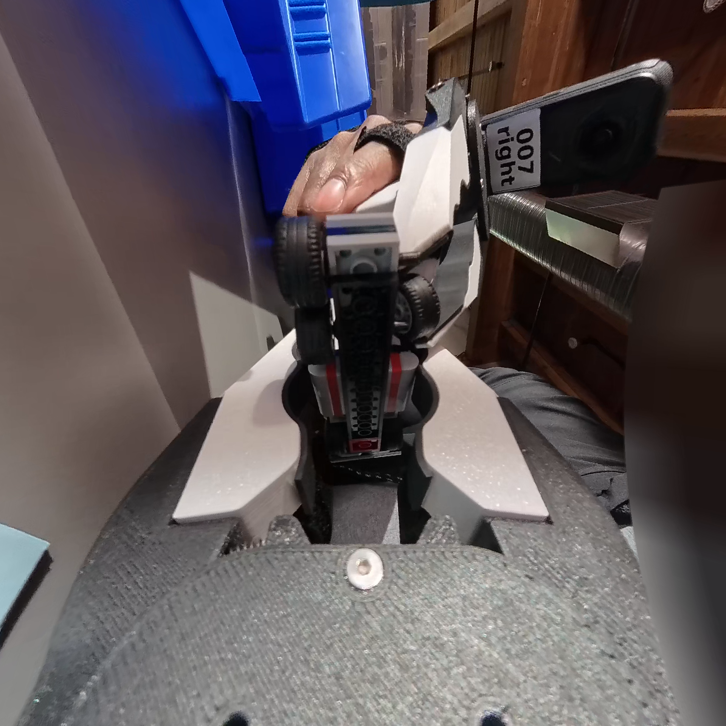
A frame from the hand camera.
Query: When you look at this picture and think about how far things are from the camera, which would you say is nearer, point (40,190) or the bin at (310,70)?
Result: Looks like point (40,190).
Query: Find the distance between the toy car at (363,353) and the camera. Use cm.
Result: Maybe 9.2 cm.
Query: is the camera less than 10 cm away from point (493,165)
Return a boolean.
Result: false
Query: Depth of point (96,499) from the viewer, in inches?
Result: The camera is 2.7 in from point (96,499).
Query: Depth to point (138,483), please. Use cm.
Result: 6.8 cm, roughly.
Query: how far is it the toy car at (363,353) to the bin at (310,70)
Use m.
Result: Straight line: 0.248 m.
